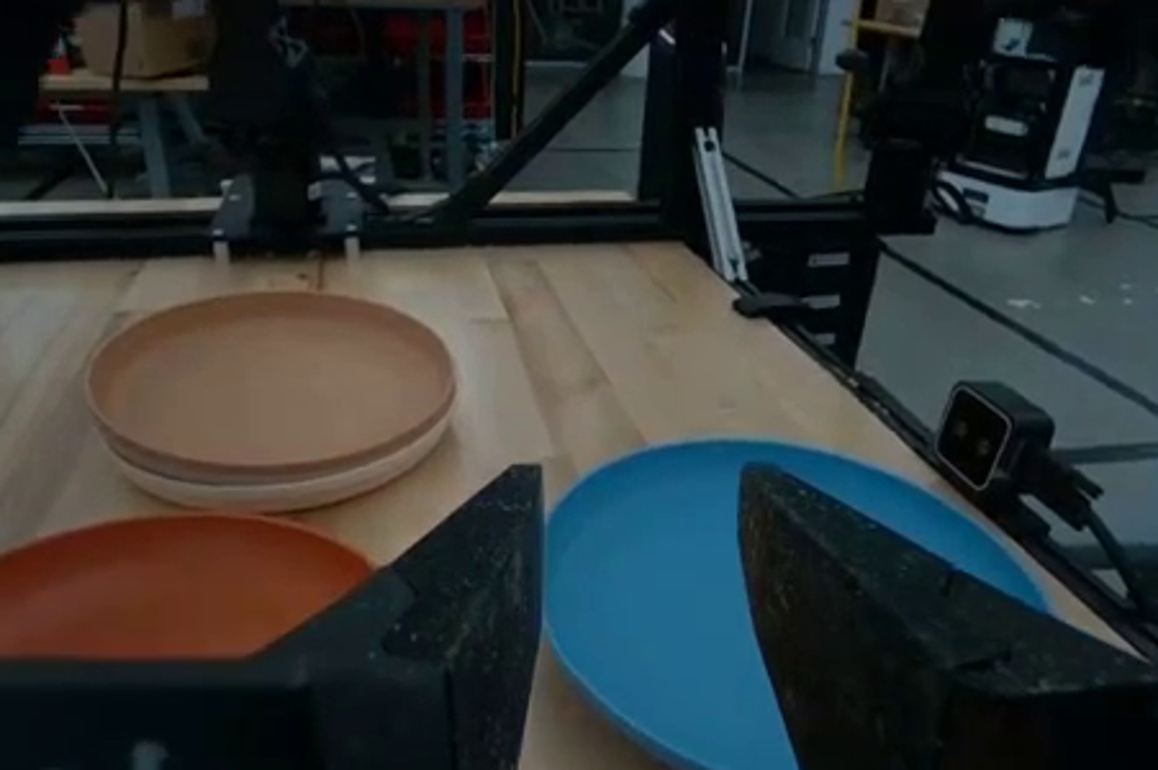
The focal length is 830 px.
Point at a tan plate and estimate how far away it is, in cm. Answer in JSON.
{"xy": [255, 383], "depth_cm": 49.7}
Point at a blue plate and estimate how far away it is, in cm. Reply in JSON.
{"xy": [643, 599], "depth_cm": 34.2}
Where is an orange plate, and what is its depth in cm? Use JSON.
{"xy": [193, 586], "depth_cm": 32.9}
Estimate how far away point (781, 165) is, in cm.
355.1
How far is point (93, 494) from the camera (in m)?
0.396
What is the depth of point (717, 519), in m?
0.389
